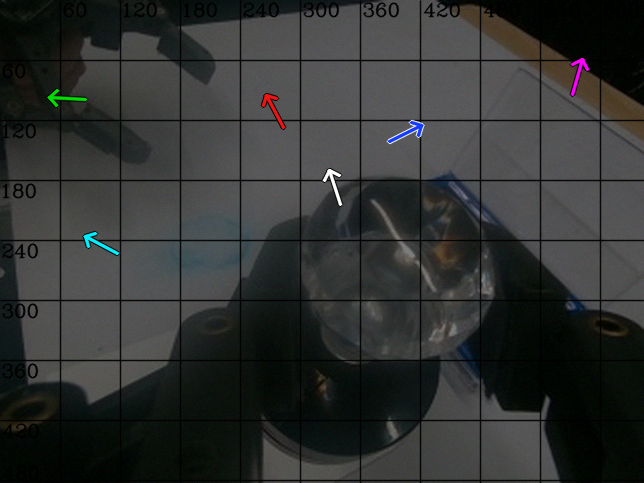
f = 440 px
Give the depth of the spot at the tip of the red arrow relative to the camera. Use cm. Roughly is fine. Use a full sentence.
Judging by eye, the spot at the tip of the red arrow is 39 centimeters from the camera.
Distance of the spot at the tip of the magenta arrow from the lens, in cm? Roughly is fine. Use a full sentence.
The spot at the tip of the magenta arrow appears at a camera distance of 138 centimeters.
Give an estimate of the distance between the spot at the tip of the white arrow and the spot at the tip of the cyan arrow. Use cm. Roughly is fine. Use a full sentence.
The direct distance between the spot at the tip of the white arrow and the spot at the tip of the cyan arrow works out to 17 centimeters.
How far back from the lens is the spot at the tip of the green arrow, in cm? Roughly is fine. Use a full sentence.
Along the camera's viewing axis, the spot at the tip of the green arrow is 24 centimeters out.
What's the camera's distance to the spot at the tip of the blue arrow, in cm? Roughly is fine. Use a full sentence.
Seen from the camera, the spot at the tip of the blue arrow lies at a depth of 38 centimeters.
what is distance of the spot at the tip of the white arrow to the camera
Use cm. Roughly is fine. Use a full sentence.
The scene depth at the spot at the tip of the white arrow is 33 centimeters.
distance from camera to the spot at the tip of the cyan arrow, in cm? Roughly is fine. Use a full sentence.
The depth of the spot at the tip of the cyan arrow is 28 centimeters.
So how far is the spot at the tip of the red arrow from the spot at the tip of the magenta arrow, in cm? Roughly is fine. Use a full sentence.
The real-world distance between the spot at the tip of the red arrow and the spot at the tip of the magenta arrow is approximately 143 centimeters.
